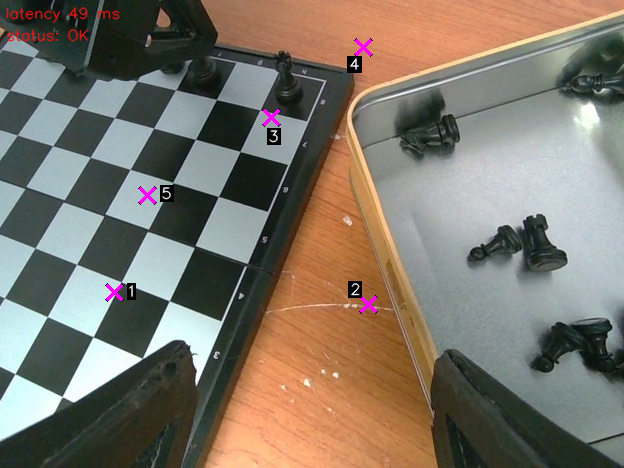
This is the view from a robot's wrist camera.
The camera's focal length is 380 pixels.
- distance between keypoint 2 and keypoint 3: 12.8 centimetres
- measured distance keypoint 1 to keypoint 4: 22.8 centimetres
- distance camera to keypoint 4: 27.0 centimetres
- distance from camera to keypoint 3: 23.8 centimetres
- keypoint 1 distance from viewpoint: 21.0 centimetres
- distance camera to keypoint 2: 20.8 centimetres
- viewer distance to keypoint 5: 22.9 centimetres
